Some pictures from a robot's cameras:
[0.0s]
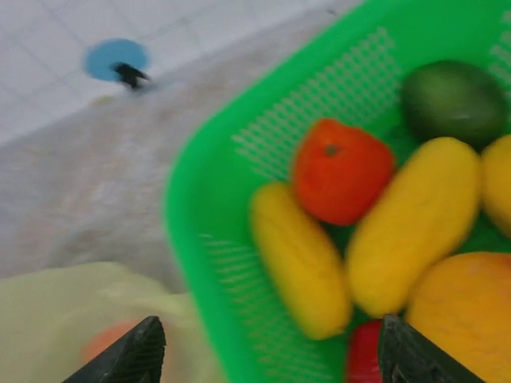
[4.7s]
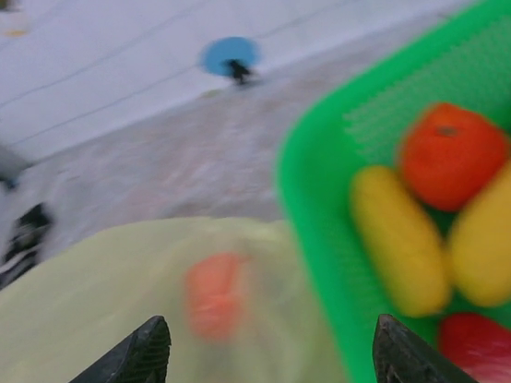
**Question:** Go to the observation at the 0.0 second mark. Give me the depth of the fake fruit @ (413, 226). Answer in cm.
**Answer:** It's roughly 21.4 cm from the lens.

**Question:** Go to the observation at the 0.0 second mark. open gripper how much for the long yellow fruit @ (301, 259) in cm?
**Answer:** 4.7 cm or so.

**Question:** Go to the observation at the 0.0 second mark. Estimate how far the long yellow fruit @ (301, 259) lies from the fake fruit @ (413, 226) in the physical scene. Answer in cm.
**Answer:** Roughly 7.3 cm in a straight line.

